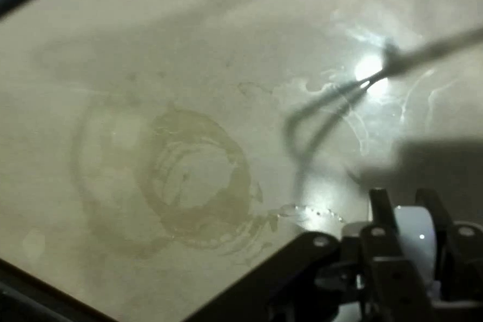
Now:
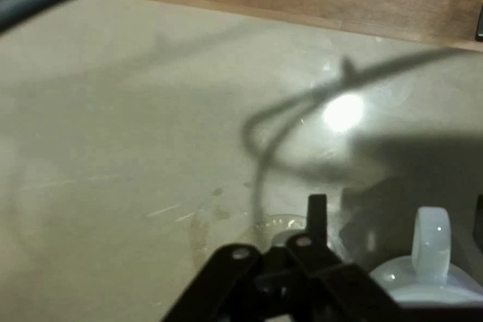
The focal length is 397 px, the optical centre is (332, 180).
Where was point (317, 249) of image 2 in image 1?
on the gripper
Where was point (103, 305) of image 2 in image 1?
[18, 170]
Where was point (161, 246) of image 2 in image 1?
[76, 123]
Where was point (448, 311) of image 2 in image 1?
on the gripper
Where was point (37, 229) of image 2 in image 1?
out of view
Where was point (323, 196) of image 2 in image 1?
moved
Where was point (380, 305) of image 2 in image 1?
on the gripper
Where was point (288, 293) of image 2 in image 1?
on the gripper
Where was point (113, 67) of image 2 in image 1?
out of view
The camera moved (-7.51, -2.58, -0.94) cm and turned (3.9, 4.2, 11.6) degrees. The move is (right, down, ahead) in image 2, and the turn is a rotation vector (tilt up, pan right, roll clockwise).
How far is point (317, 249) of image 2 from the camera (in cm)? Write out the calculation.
In image 1: it moves with the camera, so can't triangulate
Depth: about 11.9 cm
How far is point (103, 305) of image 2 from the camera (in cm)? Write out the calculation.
In image 1: (18, 170)
Lens distortion: small
Corrected for the turn = (18, 170) rotated by (-3.9, -4.2, -11.6) degrees = (-27, 268)
Shift in x = -27 - 103 = -130 px
Pixels from centre = -27 - 332 = -359 px
Depth = (focal length * move right - pixels from centre * move ahead) / shift = (397 * (-7.51) - (-359) * (-0.94)) / (-130) = (-2981.47 - 337.46) / (-130) = -3318.93 / (-130) = 25.5 cm
